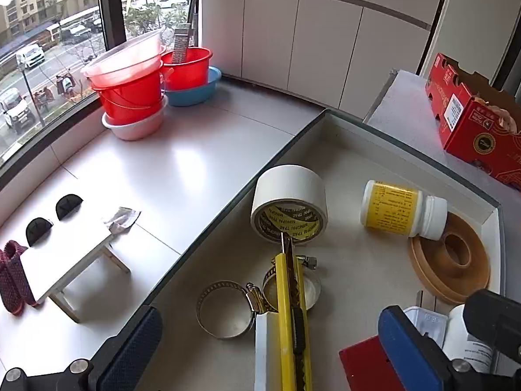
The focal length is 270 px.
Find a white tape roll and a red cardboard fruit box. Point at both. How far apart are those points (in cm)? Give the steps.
White tape roll: pixel (289, 193), depth ≈ 15.0 cm
Red cardboard fruit box: pixel (468, 122), depth ≈ 24.6 cm
Gap across the image ≈ 26.0 cm
Depth gap = 24.6 - 15.0 = 9.6 cm
Total distance = sqrt(gap across the image^2 + depth gap^2) = sqrt(26.0^2 + 9.6^2) = 27.7 cm
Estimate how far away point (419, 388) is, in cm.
6.5
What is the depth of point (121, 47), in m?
0.86
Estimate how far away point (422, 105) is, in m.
0.37
